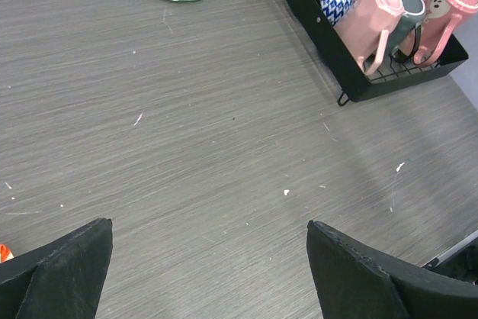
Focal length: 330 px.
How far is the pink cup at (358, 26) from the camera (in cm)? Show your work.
True size: about 8.4 cm
Edges: (341, 19), (387, 39)
Size in the image = sqrt((387 - 341)^2 + (39 - 19)^2) = 50 px
Distance from the camera = focal length * true size / size in the image = 330 * 8.4 / 50 = 55.4 cm
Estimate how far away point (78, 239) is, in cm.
11.3
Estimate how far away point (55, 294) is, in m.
0.096
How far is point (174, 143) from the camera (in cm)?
47.2
